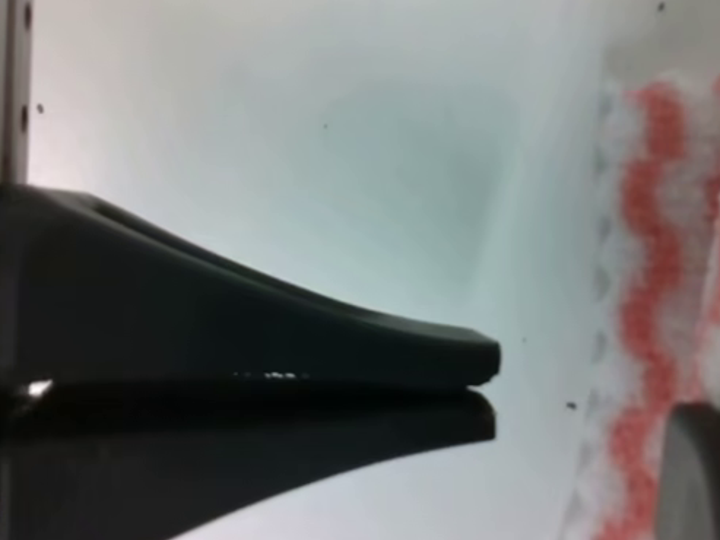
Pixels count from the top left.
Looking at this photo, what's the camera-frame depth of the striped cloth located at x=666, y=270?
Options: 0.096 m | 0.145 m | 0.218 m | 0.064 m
0.145 m
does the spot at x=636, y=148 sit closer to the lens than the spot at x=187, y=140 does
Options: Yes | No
Yes
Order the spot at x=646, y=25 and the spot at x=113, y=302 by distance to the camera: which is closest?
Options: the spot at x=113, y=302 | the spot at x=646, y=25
the spot at x=113, y=302
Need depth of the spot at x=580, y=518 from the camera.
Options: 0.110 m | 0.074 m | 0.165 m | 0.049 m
0.165 m
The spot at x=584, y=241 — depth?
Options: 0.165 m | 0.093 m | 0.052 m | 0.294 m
0.165 m
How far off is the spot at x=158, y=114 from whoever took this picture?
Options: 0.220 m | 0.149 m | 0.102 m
0.220 m
